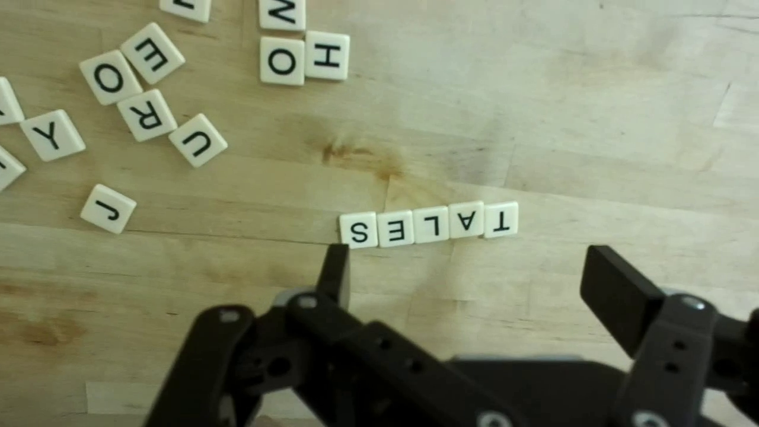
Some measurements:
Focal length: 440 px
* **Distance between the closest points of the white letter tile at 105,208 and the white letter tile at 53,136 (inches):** 0.7
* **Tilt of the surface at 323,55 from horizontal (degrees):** 1
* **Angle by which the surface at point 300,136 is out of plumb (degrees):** 90
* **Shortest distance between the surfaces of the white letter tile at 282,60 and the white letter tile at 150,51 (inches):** 1.2
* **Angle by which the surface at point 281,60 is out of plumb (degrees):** 89
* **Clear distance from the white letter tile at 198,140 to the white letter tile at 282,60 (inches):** 1.2
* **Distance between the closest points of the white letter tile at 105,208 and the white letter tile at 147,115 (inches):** 1.1
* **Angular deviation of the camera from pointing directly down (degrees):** 23
